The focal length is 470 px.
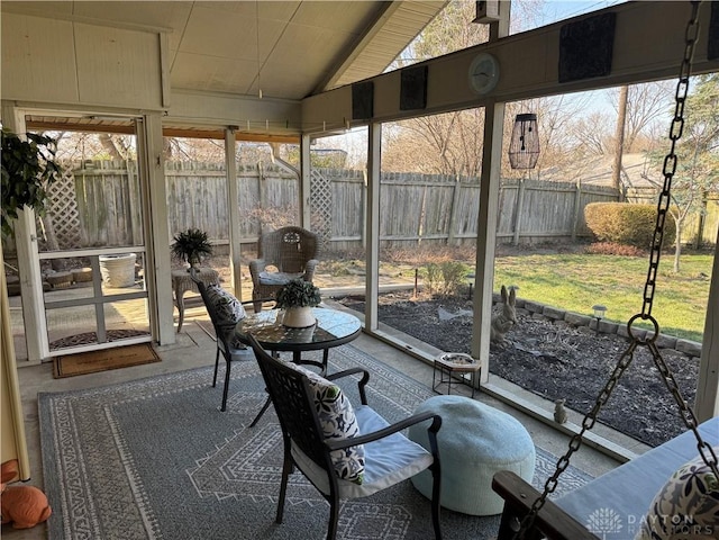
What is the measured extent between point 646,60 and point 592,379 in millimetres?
2019

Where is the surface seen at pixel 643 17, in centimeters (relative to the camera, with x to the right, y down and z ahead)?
(136, -121, 224)

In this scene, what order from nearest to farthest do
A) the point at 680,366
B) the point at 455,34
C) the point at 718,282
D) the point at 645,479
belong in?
the point at 645,479 → the point at 718,282 → the point at 680,366 → the point at 455,34

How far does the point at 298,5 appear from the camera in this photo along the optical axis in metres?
3.75

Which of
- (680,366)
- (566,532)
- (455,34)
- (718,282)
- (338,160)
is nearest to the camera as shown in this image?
(566,532)

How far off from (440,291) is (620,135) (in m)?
2.29

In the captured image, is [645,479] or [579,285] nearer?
[645,479]

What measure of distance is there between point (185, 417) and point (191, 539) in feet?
3.63

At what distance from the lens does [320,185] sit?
5730 millimetres

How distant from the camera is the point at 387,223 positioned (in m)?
4.71

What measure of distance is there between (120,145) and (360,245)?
276cm

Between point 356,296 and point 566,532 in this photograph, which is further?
point 356,296

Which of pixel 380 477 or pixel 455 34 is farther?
pixel 455 34

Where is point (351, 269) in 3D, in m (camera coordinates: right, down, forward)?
(-0.11, -0.01, 5.93)

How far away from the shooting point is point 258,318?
124 inches

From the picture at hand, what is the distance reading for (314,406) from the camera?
64.2 inches

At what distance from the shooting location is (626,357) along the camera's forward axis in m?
1.22

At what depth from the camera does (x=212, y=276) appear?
4855mm

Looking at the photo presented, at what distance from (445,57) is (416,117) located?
0.55m

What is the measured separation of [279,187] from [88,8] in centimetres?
284

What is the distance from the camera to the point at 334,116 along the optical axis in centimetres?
485

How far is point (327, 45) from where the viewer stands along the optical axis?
4.38 m

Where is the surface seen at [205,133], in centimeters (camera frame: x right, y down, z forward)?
(-176, -156, 535)
